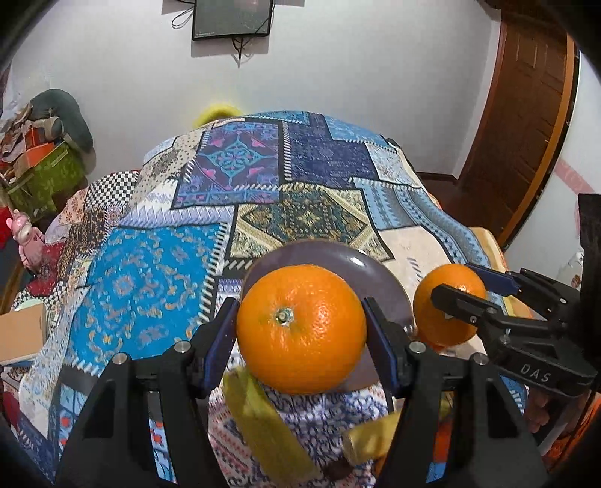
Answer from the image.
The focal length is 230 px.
* **the large orange at [301, 329] depth estimate (inches):** 3.4
* **distance from camera to the spot at pixel [139, 336] (inches):** 7.3
* **closer to camera (the spot at pixel [379, 119] vs the patchwork bedspread at [150, 278]):** patchwork bedspread at [150, 278]
* **viewer distance to the spot at pixel [157, 403] (inches):** 5.3
* **depth to the spot at pixel [163, 139] (inches):** 42.8
* **estimated depth of the spot at pixel [137, 143] (inches):** 40.6
